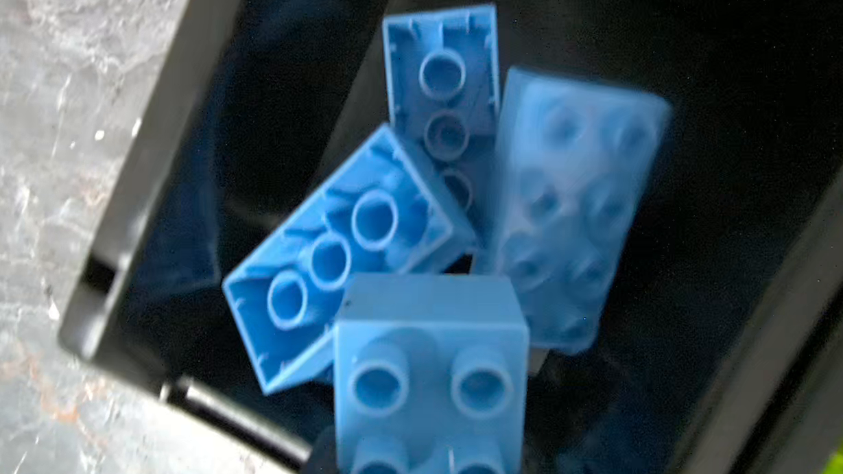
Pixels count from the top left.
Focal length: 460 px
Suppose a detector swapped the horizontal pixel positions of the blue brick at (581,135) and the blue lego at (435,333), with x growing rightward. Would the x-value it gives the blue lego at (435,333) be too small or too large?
too large
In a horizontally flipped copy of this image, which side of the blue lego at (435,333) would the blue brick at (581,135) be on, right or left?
left
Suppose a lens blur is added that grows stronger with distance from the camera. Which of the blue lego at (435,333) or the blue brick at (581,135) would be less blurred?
the blue lego
